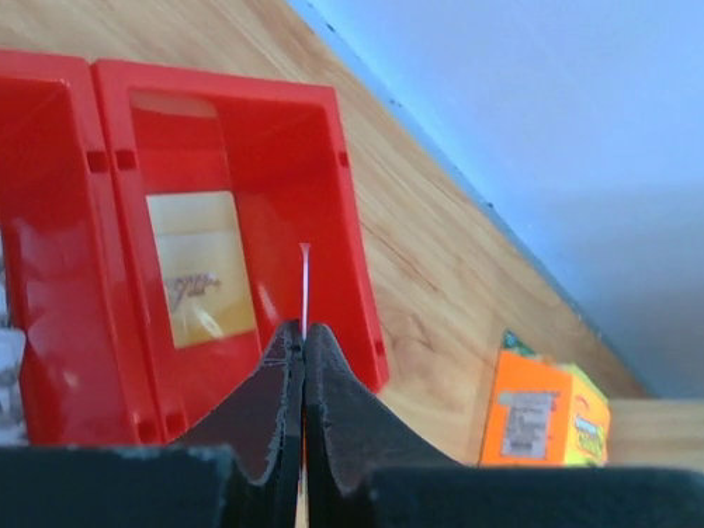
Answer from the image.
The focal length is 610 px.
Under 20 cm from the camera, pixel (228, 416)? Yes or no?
Yes
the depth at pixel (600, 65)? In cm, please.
The depth is 40.9 cm.
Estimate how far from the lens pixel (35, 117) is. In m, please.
It's about 0.203 m away.
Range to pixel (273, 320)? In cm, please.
It's 31.8 cm away.
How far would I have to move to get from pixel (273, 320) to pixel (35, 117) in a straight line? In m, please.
Around 0.157 m, point to point.
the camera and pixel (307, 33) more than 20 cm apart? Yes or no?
Yes
